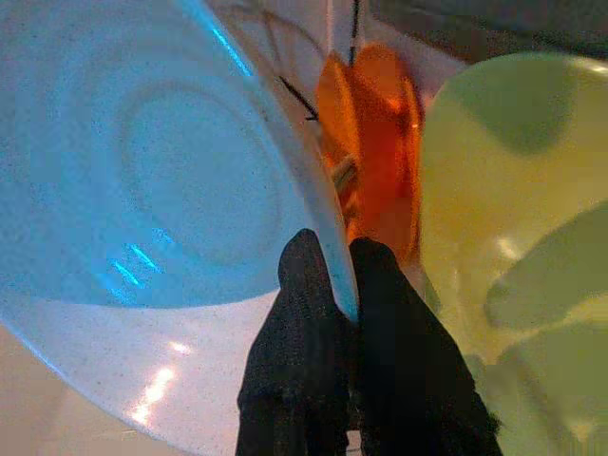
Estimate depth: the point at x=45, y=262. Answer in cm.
About 17.1 centimetres.
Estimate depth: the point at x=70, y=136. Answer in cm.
About 14.4 centimetres.
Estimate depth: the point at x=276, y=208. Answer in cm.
About 12.5 centimetres.
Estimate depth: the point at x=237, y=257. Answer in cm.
About 15.3 centimetres.
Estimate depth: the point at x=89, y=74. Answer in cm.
About 12.3 centimetres.
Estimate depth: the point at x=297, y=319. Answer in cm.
About 6.6 centimetres.
